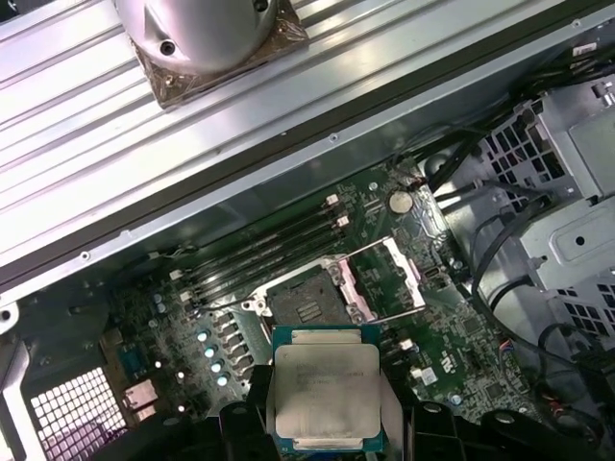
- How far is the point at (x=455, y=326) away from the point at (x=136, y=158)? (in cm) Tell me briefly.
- About 33.3 cm.
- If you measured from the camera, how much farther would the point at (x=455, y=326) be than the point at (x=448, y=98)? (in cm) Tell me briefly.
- Around 12.5 cm, I think.
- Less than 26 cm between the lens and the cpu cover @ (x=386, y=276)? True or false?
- False.
